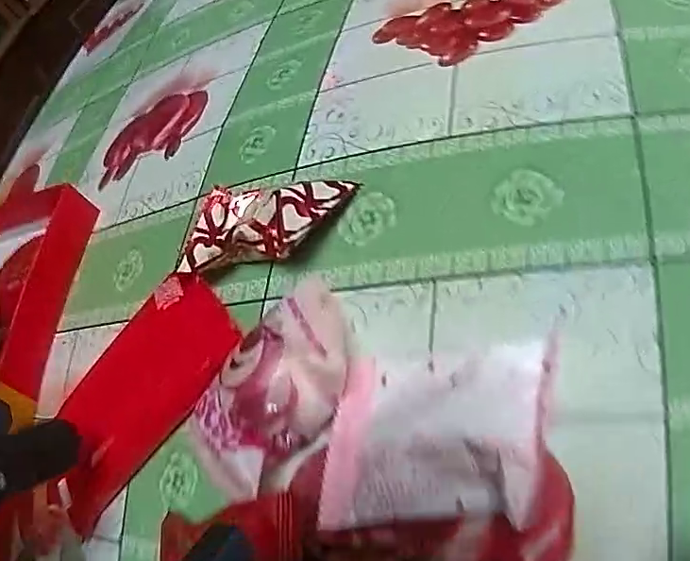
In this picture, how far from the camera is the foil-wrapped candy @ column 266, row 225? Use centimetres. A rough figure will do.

Approximately 21 cm.

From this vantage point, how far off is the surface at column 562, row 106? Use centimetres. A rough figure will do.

19 cm from the camera.

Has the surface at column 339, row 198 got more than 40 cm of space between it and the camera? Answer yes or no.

no

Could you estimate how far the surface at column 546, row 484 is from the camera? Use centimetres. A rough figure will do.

I'd say 14 cm.

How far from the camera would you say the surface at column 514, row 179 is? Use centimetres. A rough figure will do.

The camera is 19 cm from the surface at column 514, row 179.

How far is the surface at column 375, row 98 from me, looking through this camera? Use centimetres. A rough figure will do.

The camera is 24 cm from the surface at column 375, row 98.

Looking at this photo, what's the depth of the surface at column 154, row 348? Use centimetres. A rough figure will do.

The depth is 21 cm.

